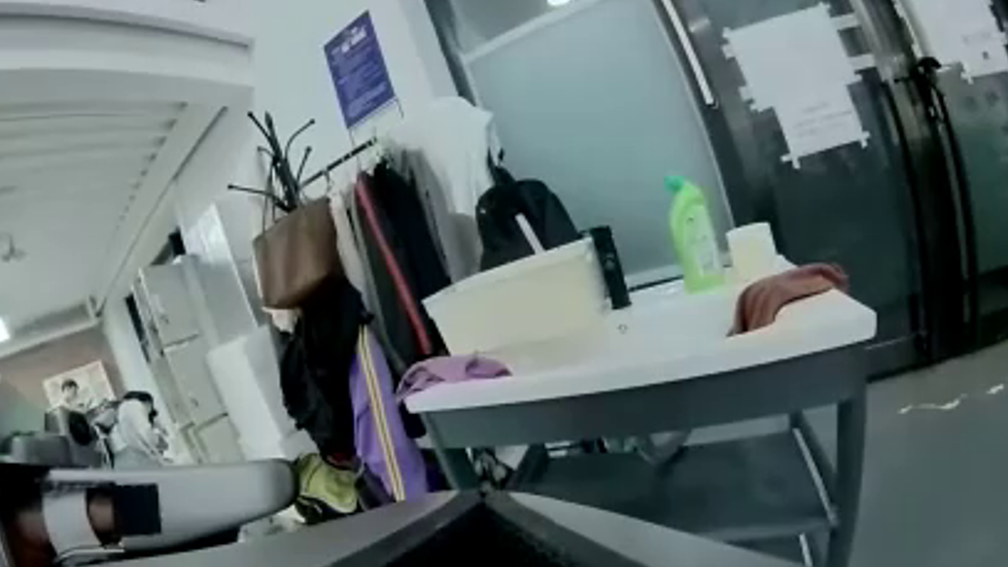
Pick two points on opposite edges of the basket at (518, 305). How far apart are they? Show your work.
Real span ≈ 16.7 cm
Edges: (506, 265), (529, 346)
Span in pixels = √((529 - 506)² + (346 - 265)²) = 84 px
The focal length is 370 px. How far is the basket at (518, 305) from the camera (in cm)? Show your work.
Depth = focal length · real span / span in pixels = 370 · 16.7 / 84 = 73.6 cm
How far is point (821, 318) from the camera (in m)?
0.382
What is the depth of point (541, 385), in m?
0.536
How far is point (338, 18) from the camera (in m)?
1.428
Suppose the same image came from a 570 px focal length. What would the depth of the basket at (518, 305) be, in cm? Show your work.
Depth = focal length · real span / span in pixels = 570 · 16.7 / 84 = 113.3 cm
